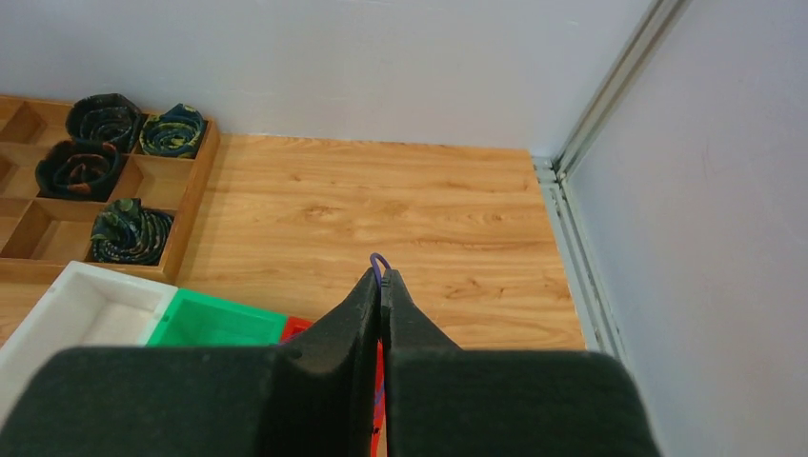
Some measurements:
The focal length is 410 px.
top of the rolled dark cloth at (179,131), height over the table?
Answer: 6.6 centimeters
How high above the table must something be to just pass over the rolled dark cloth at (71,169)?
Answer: 7.8 centimeters
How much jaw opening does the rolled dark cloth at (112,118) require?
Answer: 9.1 centimeters
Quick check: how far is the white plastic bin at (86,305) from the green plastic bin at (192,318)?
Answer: 12.5 centimeters
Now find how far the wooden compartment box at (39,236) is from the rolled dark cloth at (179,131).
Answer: 21.7 centimeters
